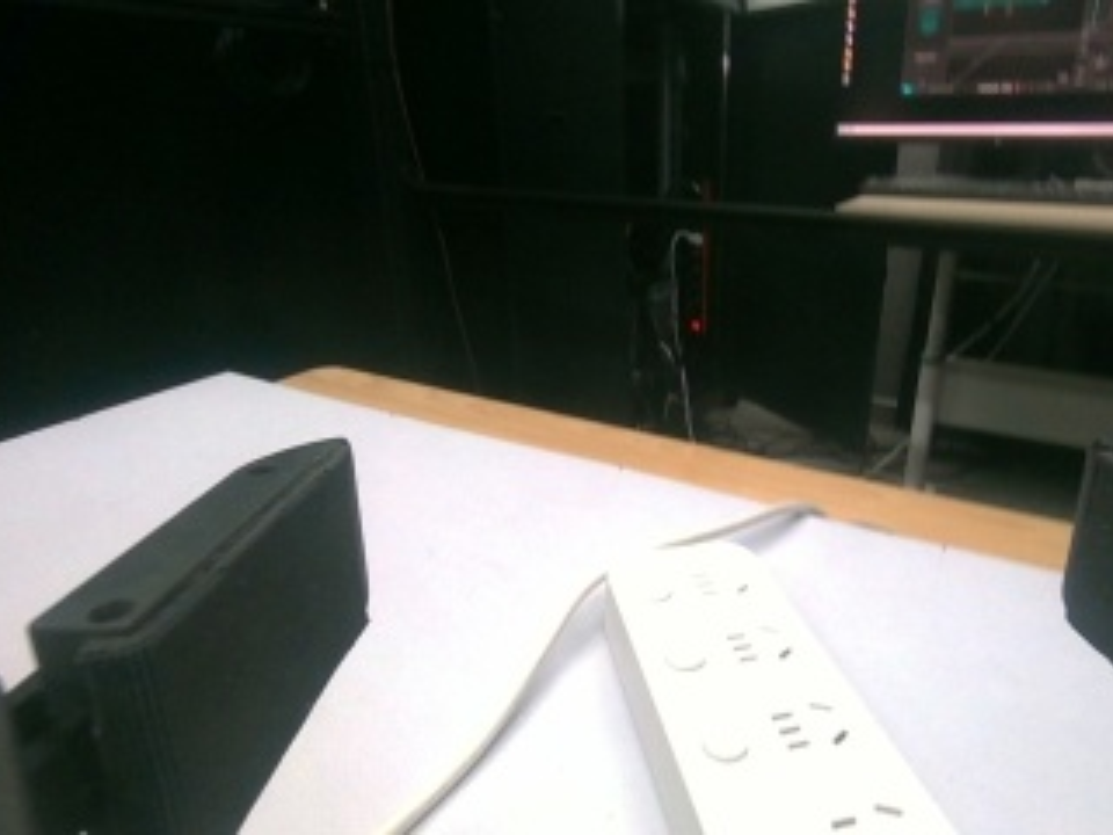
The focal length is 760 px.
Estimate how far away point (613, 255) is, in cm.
172.0
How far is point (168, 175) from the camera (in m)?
1.221
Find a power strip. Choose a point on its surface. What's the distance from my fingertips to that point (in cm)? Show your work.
Where the fingertips would meet: at (691, 461), depth ≈ 11.2 cm
Power strip: at (773, 756), depth ≈ 23.6 cm
Forward = object depth - fingertip depth = 23.6 - 11.2 = 12.4 cm
Right of the fingertips ≈ 3.6 cm
Down from the fingertips ≈ 10.0 cm
Straight-line distance = sqrt(forward^2 + right^2 + down^2) = sqrt(12.4^2 + 3.6^2 + 10.0^2) = 16.3 cm
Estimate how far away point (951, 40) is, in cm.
143.3
